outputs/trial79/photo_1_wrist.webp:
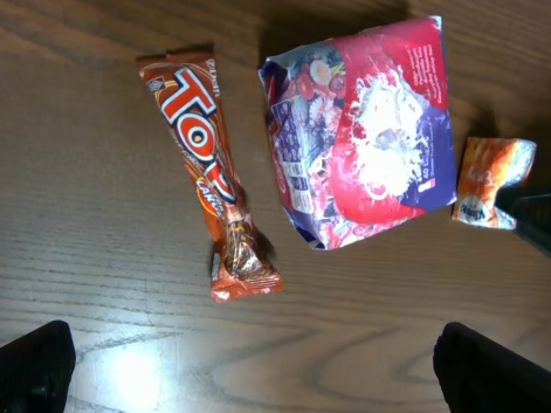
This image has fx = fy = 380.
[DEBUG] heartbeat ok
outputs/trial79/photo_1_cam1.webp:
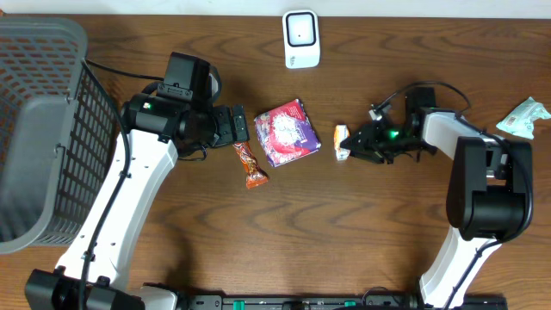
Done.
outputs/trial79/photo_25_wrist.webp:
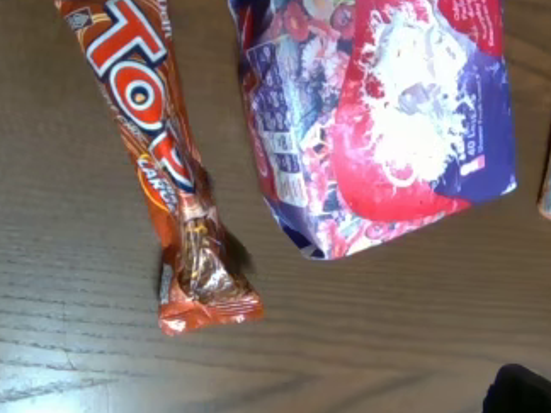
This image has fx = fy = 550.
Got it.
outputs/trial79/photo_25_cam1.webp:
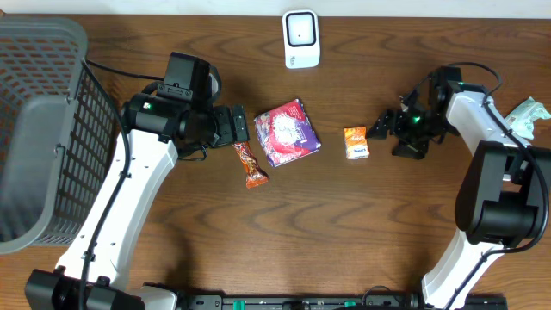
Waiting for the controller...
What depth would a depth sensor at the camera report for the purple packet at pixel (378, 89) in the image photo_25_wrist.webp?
24 centimetres
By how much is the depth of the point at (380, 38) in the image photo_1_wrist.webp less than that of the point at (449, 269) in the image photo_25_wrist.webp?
12 centimetres
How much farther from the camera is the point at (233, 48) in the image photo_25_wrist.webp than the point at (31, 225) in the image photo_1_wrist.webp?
4 centimetres
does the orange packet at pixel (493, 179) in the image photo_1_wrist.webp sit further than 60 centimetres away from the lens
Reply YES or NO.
NO
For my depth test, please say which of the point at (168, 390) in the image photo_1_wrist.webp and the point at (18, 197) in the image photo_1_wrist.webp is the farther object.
the point at (168, 390) in the image photo_1_wrist.webp
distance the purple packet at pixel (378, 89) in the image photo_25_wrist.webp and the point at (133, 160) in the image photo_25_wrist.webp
11 centimetres
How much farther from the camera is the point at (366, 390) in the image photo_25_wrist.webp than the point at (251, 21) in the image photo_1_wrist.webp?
8 centimetres
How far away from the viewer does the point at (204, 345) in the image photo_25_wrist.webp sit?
30 centimetres
